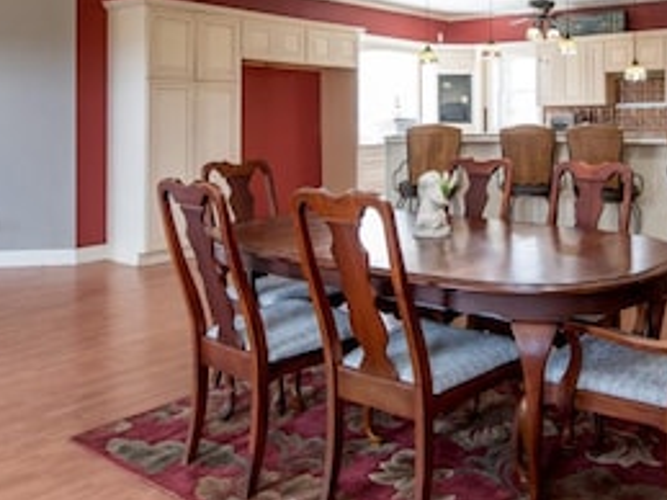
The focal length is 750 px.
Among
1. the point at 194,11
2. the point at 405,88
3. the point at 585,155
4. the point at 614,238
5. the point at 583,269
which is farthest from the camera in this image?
the point at 405,88

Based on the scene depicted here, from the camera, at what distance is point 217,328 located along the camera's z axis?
2.65 metres

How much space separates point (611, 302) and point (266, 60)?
215 inches

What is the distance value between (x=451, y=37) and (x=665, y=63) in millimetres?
2837

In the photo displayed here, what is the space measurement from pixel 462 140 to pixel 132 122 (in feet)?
8.94

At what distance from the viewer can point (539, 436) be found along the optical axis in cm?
201

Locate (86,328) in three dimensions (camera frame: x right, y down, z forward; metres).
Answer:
(-1.26, 0.39, 4.50)

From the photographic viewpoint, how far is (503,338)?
2.40m

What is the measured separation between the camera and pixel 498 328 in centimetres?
309

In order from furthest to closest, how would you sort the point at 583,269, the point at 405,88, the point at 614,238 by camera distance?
the point at 405,88
the point at 614,238
the point at 583,269

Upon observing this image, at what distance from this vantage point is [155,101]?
6.16m

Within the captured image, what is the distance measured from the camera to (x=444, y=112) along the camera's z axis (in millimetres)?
8924

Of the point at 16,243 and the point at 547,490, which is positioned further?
the point at 16,243

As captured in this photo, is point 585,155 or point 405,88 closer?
point 585,155

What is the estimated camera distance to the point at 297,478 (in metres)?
2.53

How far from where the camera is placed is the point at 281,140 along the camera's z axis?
7898 mm

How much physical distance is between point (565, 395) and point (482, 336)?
15.8 inches

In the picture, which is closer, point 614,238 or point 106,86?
point 614,238

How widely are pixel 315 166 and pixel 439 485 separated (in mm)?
6027

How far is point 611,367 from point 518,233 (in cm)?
84

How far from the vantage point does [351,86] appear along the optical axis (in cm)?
774

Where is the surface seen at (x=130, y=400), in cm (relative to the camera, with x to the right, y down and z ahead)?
(-76, 57, 333)

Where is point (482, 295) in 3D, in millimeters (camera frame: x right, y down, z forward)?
(405, 119, 2001)
